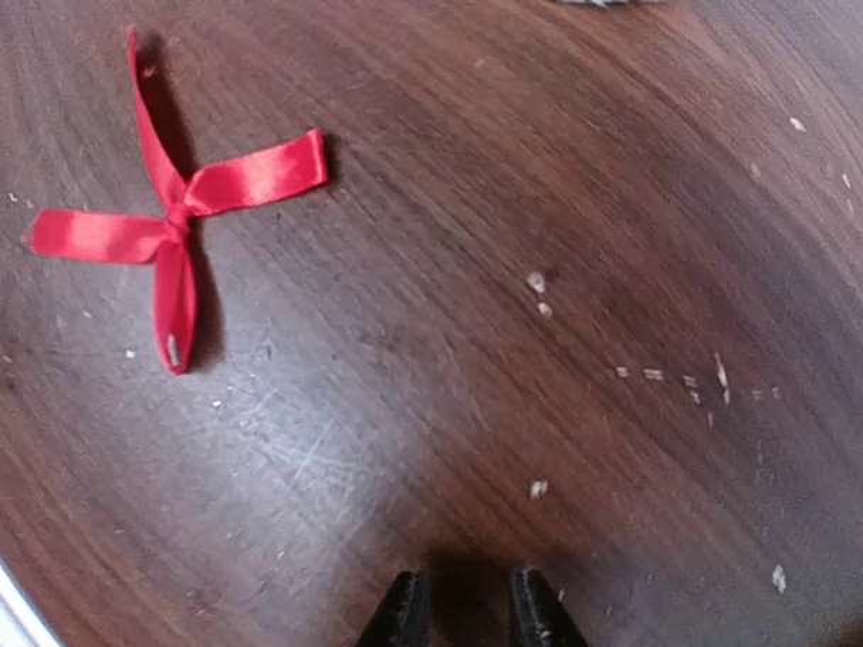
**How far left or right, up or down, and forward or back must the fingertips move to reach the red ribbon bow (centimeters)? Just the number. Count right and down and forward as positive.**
[-4.4, -8.1, 4.3]

